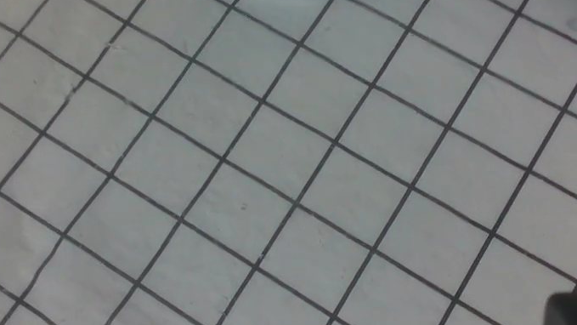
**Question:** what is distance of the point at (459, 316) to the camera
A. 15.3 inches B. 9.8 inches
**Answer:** A

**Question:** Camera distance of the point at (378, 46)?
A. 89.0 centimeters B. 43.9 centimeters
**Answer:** B

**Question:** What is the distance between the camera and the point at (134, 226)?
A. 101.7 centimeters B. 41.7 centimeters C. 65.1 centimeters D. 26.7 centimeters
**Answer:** B

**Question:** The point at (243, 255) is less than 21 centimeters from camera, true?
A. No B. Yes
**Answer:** A

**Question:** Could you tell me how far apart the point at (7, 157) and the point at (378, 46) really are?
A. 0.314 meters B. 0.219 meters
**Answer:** B

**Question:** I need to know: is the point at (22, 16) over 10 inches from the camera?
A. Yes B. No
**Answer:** A

